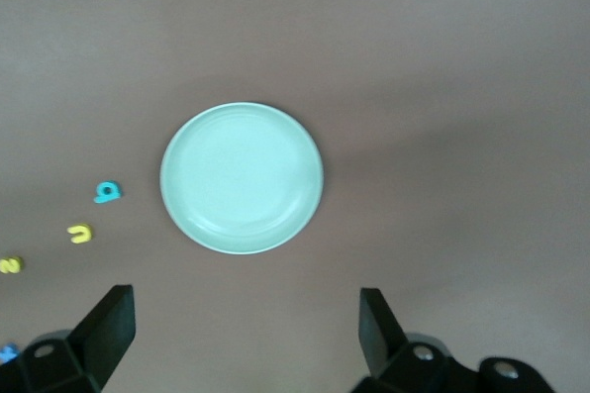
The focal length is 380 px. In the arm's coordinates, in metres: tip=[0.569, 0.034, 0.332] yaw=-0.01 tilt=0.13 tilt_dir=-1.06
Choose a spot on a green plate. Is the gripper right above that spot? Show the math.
Green plate: pixel (242, 178)
Spot straight below the gripper: (246, 144)
Error right in the picture ≈ -0.008 m
Error up in the picture ≈ -0.045 m
Picture right, in the arm's axes = (cos(yaw), sin(yaw)) = (cos(-0.01), sin(-0.01)) = (1.000, -0.010)
Picture up, in the arm's axes = (-sin(yaw), cos(yaw)) = (0.010, 1.000)
Move = error right × picture right + error up × picture up = -0.008 × (1.000, -0.010) + (-0.045) × (0.010, 1.000) = (-0.008, -0.045) m
Target = tip + move = (0.569, 0.034) + (-0.008, -0.045) = (0.561, -0.011) m
Distance to move = √((-0.008)² + (-0.045)²) = 0.046 m
Lined up (within 0.02 m)? 0.046 ≥ 0.02, so no
